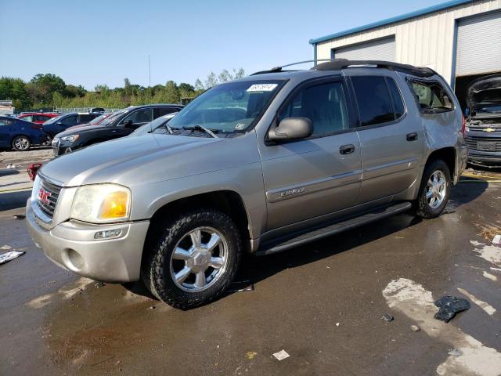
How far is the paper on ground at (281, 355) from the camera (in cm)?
264.5
